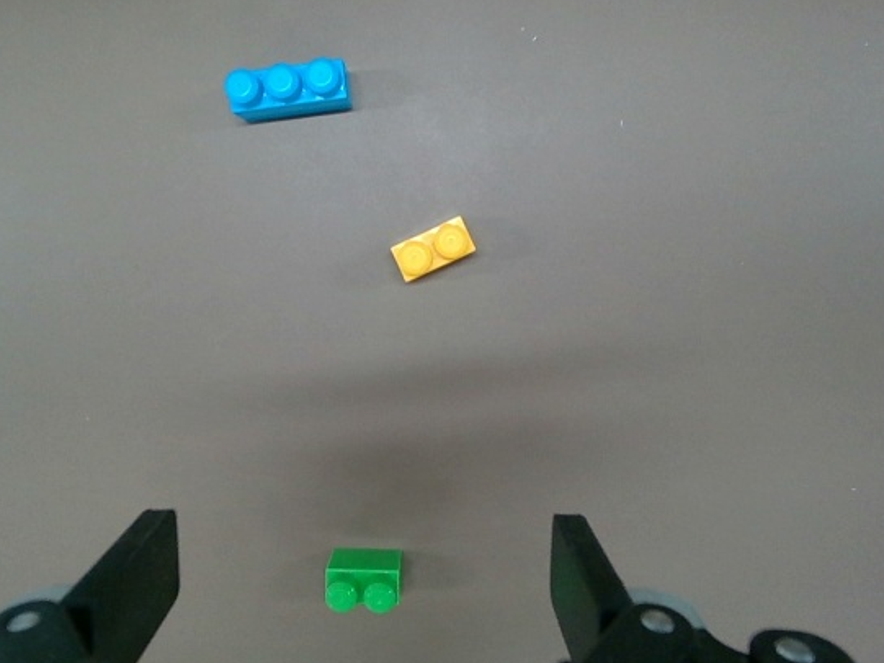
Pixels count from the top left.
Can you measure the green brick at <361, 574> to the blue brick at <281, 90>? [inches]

15.7 in

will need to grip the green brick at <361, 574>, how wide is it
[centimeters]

6.2 cm

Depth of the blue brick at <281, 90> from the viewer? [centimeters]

49.2 cm

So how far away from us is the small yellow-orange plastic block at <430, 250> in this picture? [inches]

19.9 in

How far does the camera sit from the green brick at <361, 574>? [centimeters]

52.8 cm

